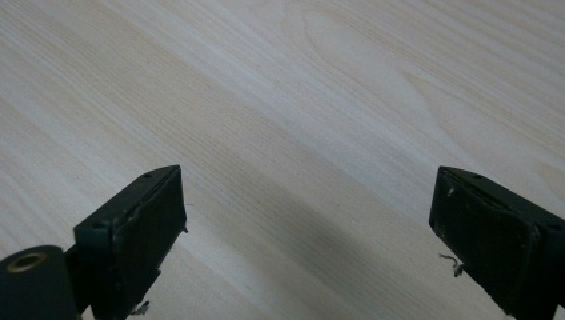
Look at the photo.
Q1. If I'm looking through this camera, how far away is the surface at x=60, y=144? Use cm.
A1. 15.8 cm

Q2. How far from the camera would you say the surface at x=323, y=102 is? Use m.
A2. 0.162 m

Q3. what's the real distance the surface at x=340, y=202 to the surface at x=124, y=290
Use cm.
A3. 10.7 cm

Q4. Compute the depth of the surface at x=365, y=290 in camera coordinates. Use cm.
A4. 13.8 cm

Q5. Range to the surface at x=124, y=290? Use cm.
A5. 6.5 cm

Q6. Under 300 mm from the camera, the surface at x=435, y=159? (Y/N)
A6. Y

